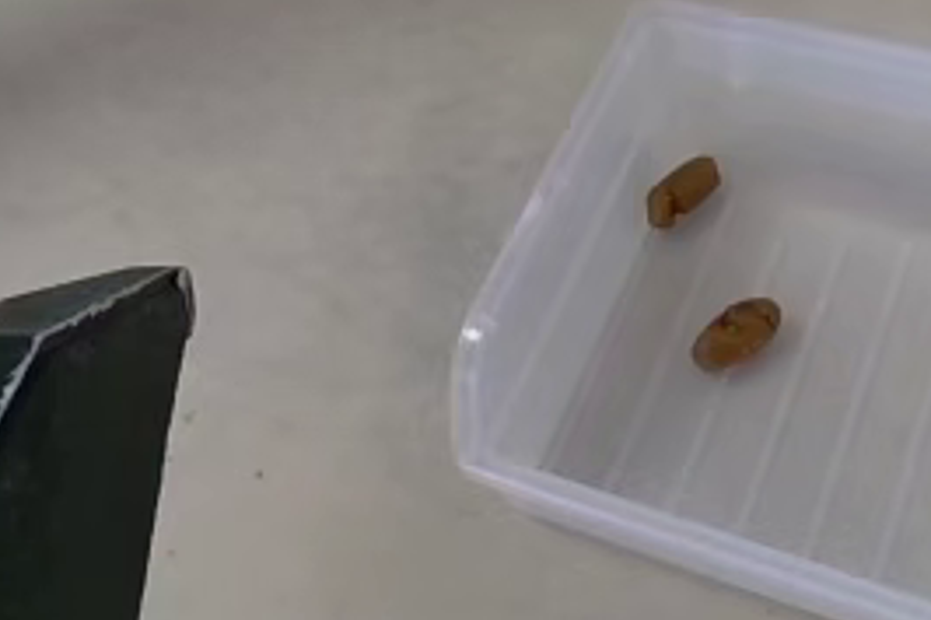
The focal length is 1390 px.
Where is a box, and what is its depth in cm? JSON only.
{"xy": [761, 555], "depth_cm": 24.8}
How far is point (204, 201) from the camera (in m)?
0.324
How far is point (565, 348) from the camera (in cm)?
28.4
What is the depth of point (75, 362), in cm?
7.9
